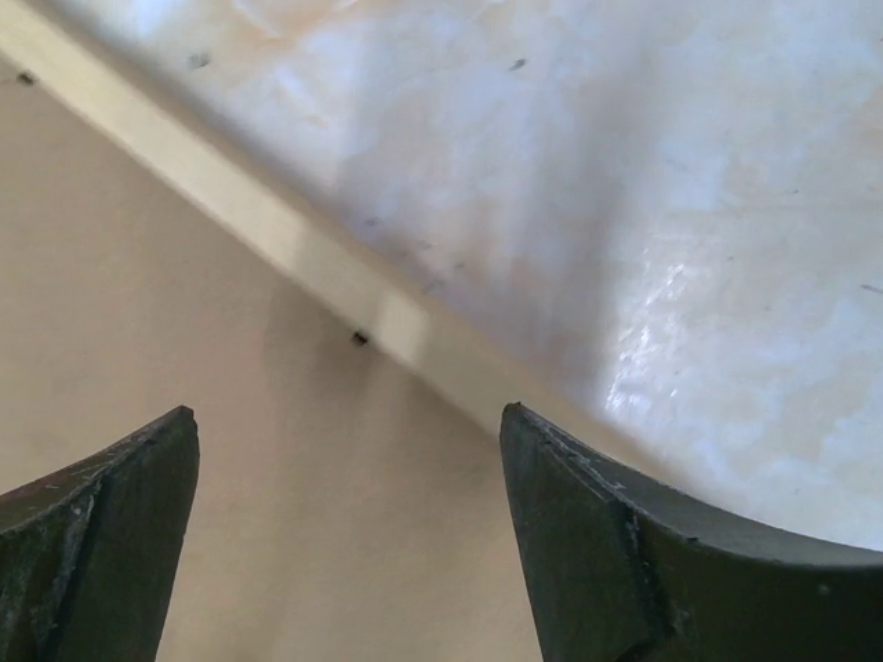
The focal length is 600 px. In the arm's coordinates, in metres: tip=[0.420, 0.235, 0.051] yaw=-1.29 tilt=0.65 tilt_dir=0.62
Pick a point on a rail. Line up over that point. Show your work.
Rail: pixel (304, 248)
Spot straight below the gripper: (374, 380)
Error right in the image ≈ -0.021 m
Error up in the image ≈ 0.037 m
Image right, in the arm's axes = (cos(yaw), sin(yaw)) = (cos(-1.29), sin(-1.29)) = (0.277, -0.961)
Image up, in the arm's axes = (-sin(yaw), cos(yaw)) = (0.961, 0.277)
Move = error right · image right + error up · image up = -0.021 · (0.277, -0.961) + 0.037 · (0.961, 0.277) = (0.030, 0.030) m
New position = tip + move = (0.420, 0.235) + (0.030, 0.030) = (0.450, 0.265) m
Distance to move = √(0.030² + 0.030²) = 0.042 m
Already lined up (within 0.02 m)? 0.042 ≥ 0.02, so no
